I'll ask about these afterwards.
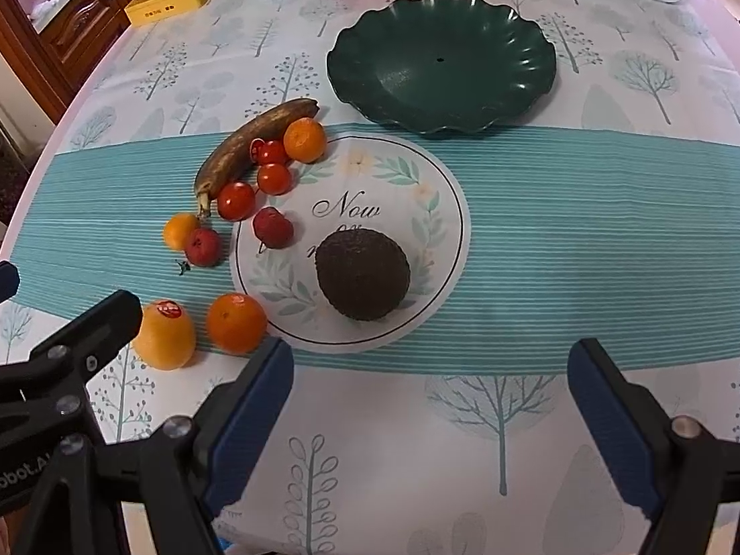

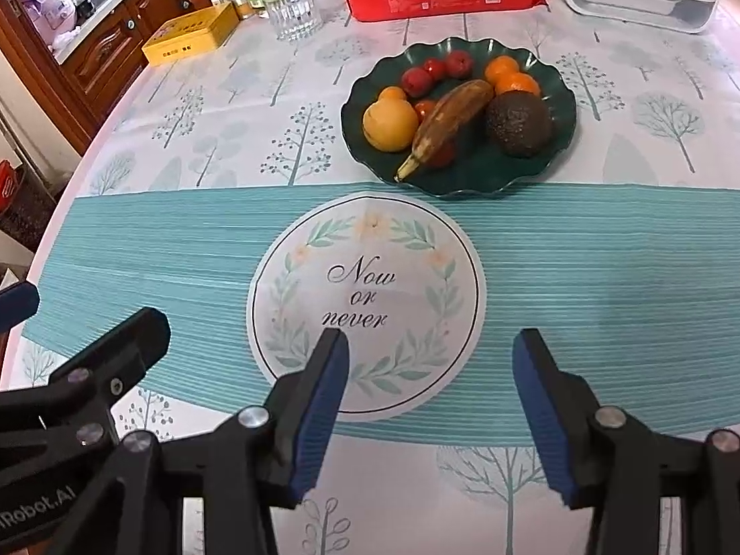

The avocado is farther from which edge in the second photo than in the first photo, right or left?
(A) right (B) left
(B) left
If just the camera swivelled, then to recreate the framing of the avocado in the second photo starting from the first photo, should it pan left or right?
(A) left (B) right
(A) left
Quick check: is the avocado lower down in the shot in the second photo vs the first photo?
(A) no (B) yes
(A) no
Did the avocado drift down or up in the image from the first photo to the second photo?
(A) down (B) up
(B) up
